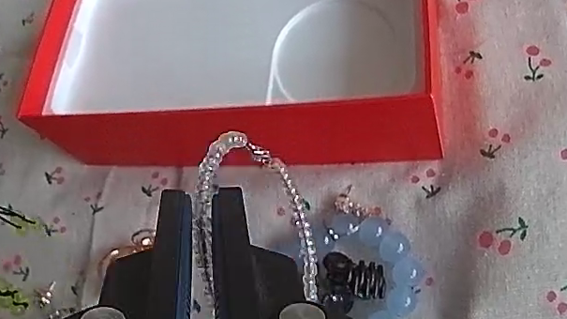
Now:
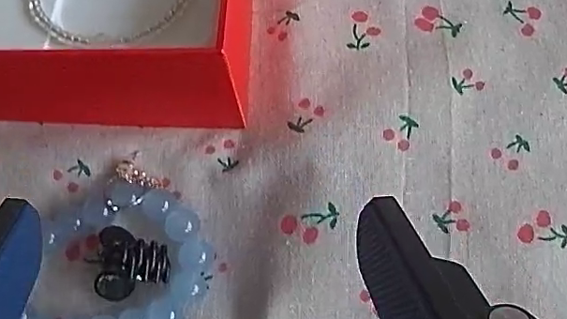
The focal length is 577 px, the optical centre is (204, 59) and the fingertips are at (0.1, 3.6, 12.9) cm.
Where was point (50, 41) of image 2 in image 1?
[271, 97]
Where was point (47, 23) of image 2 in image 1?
[267, 81]
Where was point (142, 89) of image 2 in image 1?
[354, 132]
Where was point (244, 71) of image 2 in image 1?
[440, 109]
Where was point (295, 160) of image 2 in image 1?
[489, 183]
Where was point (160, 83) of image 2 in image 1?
[370, 126]
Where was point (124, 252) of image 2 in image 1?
[347, 274]
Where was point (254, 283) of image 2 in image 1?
[458, 293]
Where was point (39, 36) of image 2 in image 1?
[261, 92]
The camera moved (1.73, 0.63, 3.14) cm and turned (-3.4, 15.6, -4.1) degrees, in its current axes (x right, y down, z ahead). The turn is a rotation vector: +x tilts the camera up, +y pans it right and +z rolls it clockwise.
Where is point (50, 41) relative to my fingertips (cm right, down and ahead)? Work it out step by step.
Same point in image 1: (271, 97)
Lens distortion: too large to triangulate
Depth by eye ≈ 19.5 cm
Right of the camera ≈ -5.4 cm
Down from the camera ≈ -0.6 cm
From the fingertips = (right, down, depth) − fingertips = (-5.4, -0.6, 19.5) − (0.1, 3.6, 12.9) = (-5.5, -4.2, 6.6) cm
If I closed now, would that point be between the fingertips? no
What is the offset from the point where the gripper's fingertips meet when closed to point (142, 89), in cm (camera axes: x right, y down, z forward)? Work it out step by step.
Same point in image 1: (354, 132)
Lens distortion: too large to triangulate
Depth by eye ≈ 18.1 cm
Right of the camera = (x − centre x) × depth ÷ focal length = (142 − 204) × 18.1 ÷ 577 = -1.9 cm
Down from the camera = (y − centre y) × depth ÷ focal length = (89 − 59) × 18.1 ÷ 577 = 0.9 cm
From the fingertips = (right, down, depth) − fingertips = (-1.9, 0.9, 18.1) − (0.1, 3.6, 12.9) = (-2.0, -2.7, 5.2) cm
If I closed now, would that point be between the fingertips? no
